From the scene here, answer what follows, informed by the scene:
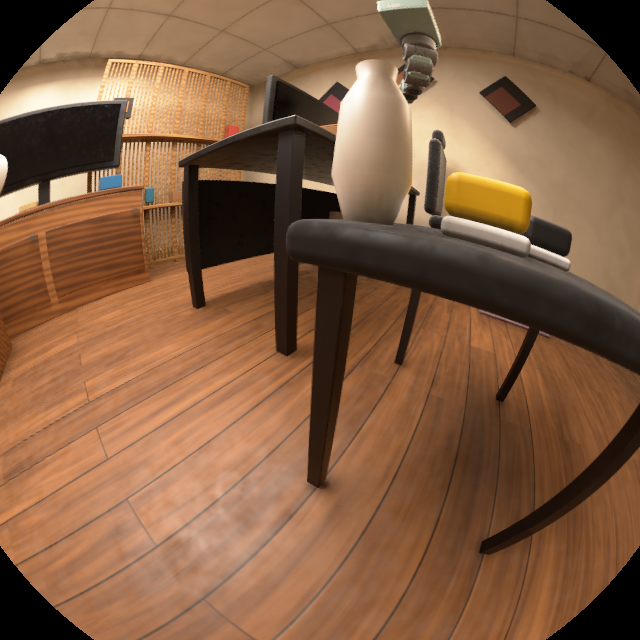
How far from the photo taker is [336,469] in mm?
436

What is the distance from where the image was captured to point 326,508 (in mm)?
351

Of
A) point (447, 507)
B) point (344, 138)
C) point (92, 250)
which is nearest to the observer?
point (344, 138)

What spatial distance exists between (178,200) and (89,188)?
91.7 cm

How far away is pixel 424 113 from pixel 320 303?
2.644 metres

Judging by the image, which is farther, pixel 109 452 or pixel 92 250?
pixel 92 250

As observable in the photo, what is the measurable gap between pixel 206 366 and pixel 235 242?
79.7 centimetres

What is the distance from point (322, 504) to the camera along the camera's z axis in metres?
0.359

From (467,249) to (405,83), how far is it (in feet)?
3.945

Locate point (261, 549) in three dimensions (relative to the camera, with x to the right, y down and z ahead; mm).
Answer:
(-101, 398, 262)

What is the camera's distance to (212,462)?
415 mm

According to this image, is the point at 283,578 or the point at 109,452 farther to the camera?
the point at 109,452

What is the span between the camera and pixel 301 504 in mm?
357

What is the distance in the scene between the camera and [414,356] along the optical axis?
0.842 meters

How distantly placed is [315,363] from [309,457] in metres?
0.206

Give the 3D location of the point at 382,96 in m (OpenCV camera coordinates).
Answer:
(0.060, -0.214, 0.148)

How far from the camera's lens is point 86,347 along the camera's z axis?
0.685m

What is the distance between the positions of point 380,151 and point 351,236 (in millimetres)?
102

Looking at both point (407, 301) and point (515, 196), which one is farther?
point (407, 301)

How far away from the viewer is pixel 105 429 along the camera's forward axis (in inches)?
15.78

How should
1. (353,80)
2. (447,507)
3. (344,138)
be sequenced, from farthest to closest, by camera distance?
(353,80), (447,507), (344,138)

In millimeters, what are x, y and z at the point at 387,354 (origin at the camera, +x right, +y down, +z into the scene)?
(251, 128, 849)

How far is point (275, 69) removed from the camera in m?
1.898
